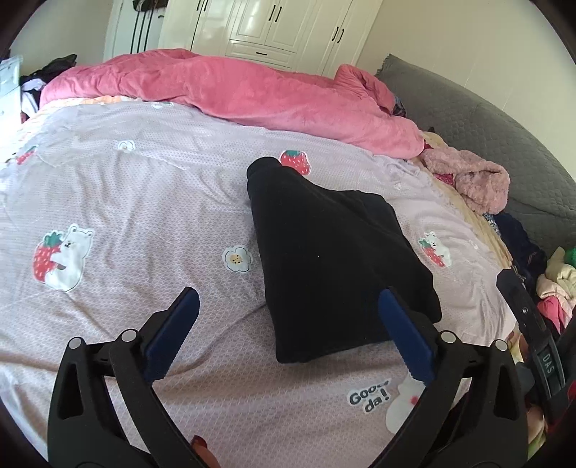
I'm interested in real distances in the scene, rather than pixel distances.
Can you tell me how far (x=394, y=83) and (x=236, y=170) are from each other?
1936 mm

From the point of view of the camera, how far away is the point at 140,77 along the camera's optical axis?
418 mm

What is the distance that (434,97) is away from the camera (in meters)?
1.160

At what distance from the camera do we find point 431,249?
1.199 feet

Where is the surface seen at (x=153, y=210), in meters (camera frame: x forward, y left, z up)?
(0.235, 0.164, 0.024)

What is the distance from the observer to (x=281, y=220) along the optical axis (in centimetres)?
22.4

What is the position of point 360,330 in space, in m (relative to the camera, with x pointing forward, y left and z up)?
(0.167, -0.061, -0.086)

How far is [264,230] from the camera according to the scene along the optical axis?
0.740ft

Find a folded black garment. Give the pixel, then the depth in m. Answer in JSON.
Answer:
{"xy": [335, 252], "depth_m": 0.202}

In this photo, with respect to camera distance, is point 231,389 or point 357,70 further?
point 357,70

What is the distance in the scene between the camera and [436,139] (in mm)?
1086

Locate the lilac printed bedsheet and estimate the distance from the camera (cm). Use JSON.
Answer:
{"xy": [144, 202], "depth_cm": 23.7}

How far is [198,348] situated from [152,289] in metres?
0.071

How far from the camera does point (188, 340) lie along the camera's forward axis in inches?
6.17

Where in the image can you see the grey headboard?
(486, 119)

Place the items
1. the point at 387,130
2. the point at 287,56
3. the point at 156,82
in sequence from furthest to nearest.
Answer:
the point at 287,56 → the point at 387,130 → the point at 156,82

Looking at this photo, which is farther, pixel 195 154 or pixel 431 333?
pixel 195 154

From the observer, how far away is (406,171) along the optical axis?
1.920 feet

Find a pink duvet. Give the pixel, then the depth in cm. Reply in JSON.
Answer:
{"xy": [230, 90], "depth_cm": 43.8}

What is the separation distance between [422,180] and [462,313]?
0.467m

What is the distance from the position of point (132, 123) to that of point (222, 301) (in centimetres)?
40.6
